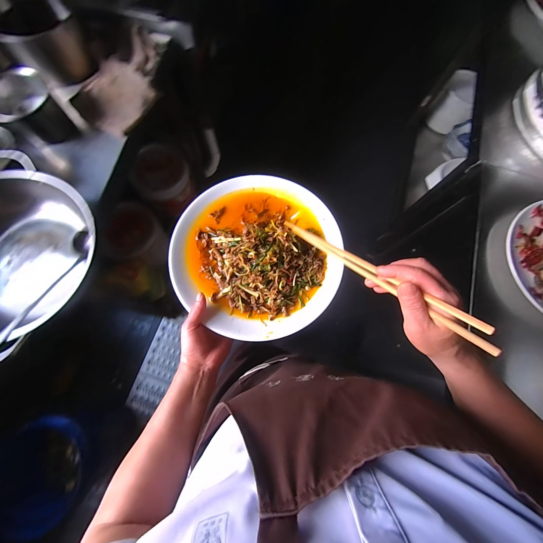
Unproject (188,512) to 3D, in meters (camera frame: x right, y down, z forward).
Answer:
(-0.056, 0.161, 0.162)

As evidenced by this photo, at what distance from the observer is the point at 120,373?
3.902ft

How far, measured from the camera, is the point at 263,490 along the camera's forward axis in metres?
0.158

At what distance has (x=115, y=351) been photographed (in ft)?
3.900

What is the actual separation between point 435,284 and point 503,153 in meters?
0.773

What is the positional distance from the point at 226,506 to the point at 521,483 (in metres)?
0.280

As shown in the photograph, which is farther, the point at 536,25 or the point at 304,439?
the point at 536,25

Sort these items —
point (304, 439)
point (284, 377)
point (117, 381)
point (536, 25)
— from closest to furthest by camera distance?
point (304, 439)
point (284, 377)
point (536, 25)
point (117, 381)

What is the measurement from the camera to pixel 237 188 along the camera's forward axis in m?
0.464

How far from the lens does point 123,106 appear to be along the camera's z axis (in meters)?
0.640

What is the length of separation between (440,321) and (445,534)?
164mm

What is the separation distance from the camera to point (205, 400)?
352mm

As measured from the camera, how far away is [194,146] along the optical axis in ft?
3.773

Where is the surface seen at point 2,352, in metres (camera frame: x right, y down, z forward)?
(-0.426, 0.128, 0.384)

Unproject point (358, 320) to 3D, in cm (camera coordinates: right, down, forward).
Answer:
(34.0, 19.1, 94.3)

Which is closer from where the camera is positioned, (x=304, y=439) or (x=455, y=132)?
(x=304, y=439)

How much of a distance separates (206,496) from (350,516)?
0.095 meters

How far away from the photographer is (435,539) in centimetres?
13.2

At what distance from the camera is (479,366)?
268 mm

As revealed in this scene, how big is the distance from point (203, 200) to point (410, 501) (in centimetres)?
45.6

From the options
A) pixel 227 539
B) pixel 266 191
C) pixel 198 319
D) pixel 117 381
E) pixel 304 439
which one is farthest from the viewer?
pixel 117 381

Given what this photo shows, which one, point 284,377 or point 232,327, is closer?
point 284,377
